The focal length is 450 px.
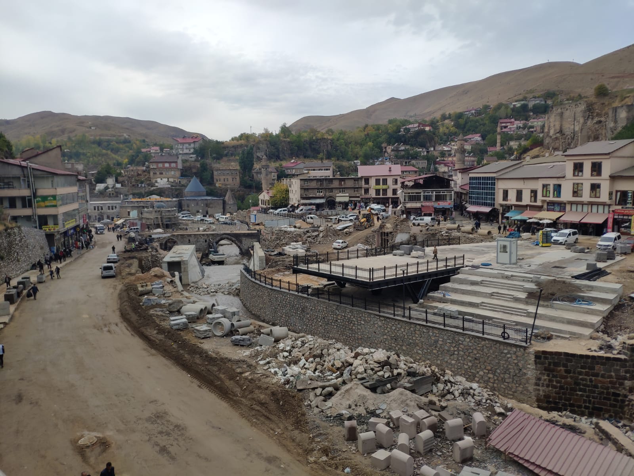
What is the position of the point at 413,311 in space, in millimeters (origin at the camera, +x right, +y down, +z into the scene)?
(4279, 3242, 19844)

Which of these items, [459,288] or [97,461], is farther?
[459,288]

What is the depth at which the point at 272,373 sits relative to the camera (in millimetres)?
16750

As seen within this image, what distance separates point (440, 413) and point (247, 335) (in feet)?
33.2

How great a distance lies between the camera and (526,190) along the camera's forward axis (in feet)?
131

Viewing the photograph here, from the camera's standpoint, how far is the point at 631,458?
35.1 feet

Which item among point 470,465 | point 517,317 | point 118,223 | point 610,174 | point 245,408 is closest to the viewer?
point 470,465

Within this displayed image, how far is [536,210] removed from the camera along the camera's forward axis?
128 feet

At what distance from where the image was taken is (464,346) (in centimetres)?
1697

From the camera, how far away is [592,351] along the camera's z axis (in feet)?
48.1

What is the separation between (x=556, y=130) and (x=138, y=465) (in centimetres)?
7125

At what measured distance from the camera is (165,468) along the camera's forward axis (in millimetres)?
11430

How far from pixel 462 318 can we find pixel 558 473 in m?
7.06

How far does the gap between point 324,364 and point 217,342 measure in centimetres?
545

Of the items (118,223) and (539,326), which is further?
(118,223)

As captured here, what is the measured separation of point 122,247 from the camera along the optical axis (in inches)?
1903

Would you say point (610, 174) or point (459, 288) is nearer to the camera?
point (459, 288)

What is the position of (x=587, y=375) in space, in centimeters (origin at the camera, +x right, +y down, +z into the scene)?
(873, 442, 1442)

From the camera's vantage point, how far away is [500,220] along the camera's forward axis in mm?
43094

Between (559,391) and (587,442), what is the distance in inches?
140

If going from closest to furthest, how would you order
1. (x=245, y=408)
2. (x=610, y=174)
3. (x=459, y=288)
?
(x=245, y=408) < (x=459, y=288) < (x=610, y=174)

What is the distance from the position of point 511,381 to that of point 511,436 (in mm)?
3860

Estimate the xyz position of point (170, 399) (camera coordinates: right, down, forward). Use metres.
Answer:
(-4.91, 5.42, 15.05)
